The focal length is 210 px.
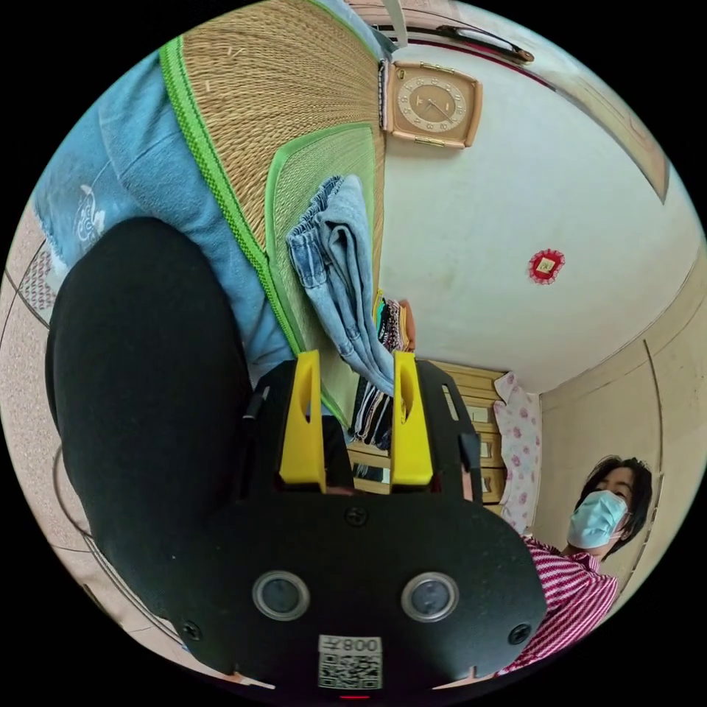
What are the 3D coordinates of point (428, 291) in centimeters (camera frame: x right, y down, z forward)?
(49.0, -46.9, 132.5)

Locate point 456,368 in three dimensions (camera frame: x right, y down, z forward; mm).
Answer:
(1107, 96, 2149)

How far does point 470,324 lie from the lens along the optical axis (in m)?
1.49

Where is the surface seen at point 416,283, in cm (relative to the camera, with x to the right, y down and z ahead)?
(39.9, -50.7, 129.8)

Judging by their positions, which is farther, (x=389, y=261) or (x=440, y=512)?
(x=389, y=261)

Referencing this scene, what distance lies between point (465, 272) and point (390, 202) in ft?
2.02

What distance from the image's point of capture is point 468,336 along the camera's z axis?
64.26 inches

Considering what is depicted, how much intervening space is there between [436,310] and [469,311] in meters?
0.25

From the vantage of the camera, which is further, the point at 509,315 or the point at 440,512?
the point at 509,315

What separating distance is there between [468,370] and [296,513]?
243.6cm

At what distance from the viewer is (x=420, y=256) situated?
1108 millimetres

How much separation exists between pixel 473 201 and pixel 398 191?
37.5 centimetres

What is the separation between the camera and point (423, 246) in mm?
1042

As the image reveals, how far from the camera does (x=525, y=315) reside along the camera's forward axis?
4.012 feet

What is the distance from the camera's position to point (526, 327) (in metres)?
1.31

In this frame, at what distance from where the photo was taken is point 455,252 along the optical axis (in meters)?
1.01

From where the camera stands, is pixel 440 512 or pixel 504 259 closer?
pixel 440 512

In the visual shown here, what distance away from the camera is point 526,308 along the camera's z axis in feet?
3.84

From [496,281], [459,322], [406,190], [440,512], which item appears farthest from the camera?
[459,322]

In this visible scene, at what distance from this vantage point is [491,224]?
794 mm

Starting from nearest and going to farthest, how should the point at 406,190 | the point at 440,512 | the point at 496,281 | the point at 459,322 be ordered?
the point at 440,512 → the point at 406,190 → the point at 496,281 → the point at 459,322

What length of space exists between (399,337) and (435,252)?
0.55 m

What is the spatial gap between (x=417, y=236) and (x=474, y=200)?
37.0cm
